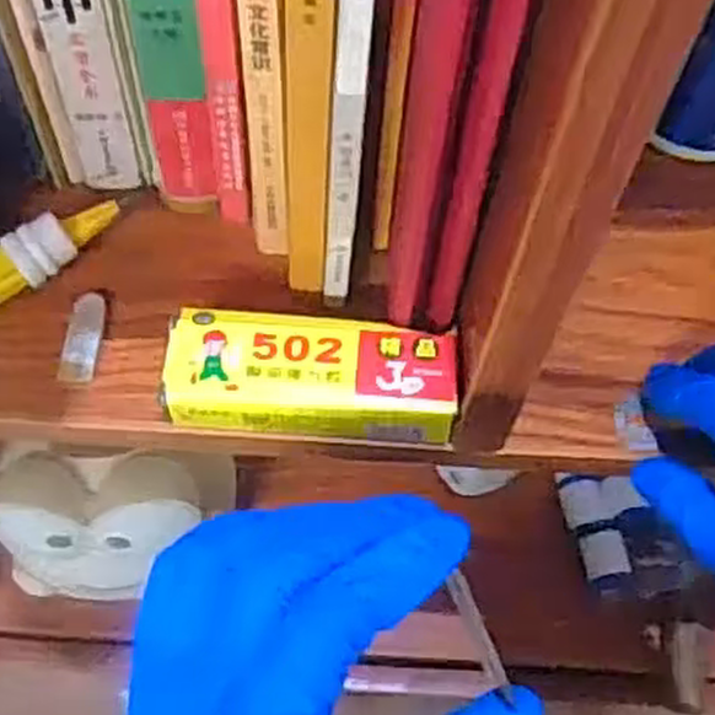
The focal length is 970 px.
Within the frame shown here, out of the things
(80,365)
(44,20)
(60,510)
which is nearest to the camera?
(44,20)

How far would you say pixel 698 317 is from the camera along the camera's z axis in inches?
15.62

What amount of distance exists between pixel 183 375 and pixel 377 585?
13.2 centimetres

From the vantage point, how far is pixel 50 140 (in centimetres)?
37.2

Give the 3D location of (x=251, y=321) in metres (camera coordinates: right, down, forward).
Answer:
(-0.038, -0.013, 0.346)

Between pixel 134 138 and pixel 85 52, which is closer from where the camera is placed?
pixel 85 52

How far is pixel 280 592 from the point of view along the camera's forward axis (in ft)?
0.74

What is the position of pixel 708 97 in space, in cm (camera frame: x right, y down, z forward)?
(13.6, -10.1, 38.8)

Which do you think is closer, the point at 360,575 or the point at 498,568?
the point at 360,575

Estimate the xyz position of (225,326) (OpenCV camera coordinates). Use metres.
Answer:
(-0.047, -0.011, 0.342)

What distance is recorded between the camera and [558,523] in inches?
28.53

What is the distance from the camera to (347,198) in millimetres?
312

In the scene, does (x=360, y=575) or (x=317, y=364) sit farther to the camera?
(x=317, y=364)

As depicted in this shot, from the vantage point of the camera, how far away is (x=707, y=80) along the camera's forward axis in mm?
382

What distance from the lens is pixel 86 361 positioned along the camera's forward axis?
13.88 inches

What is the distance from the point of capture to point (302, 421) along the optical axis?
0.34 metres

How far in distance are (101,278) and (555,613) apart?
1.562 feet

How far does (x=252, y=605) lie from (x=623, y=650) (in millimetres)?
545

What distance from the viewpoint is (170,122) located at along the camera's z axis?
35.9 centimetres

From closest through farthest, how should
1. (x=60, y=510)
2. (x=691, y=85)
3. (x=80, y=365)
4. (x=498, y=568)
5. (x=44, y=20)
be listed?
(x=44, y=20) < (x=80, y=365) < (x=691, y=85) < (x=60, y=510) < (x=498, y=568)

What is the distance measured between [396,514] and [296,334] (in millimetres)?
112

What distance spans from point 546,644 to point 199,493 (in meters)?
0.30
